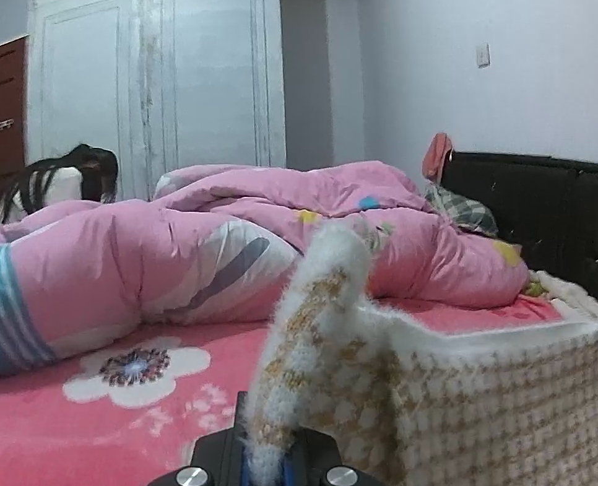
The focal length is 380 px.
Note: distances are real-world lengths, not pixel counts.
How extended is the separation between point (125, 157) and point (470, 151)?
1.853 meters

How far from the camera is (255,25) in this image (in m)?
2.030

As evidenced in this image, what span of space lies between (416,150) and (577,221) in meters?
1.255

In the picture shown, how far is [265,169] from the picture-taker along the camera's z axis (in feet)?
3.246

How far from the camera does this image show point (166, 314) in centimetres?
70.1

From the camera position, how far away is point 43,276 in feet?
1.669

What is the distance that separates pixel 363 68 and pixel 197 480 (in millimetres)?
3062

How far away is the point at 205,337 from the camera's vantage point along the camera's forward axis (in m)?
0.673

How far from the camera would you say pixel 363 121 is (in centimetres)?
283.8

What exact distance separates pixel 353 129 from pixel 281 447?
2.943 metres

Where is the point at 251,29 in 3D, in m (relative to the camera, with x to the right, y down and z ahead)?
(-0.242, -1.307, 2.032)

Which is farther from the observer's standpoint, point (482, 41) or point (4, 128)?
point (4, 128)

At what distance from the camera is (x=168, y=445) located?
376 mm

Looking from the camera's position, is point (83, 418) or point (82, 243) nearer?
point (83, 418)

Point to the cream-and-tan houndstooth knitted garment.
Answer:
(505,402)

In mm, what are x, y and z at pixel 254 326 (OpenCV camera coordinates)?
(-87, 161, 721)

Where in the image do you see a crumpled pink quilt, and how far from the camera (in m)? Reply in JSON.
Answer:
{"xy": [195, 241], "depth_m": 0.670}

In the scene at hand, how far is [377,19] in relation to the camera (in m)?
2.327

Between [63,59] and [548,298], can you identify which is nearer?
[548,298]
